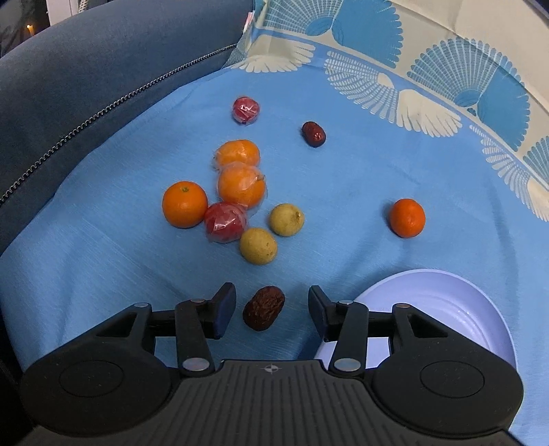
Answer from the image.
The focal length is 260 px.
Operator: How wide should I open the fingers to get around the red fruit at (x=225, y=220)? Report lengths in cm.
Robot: 3.2 centimetres
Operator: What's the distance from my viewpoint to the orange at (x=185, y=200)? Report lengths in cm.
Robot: 18.7 centimetres
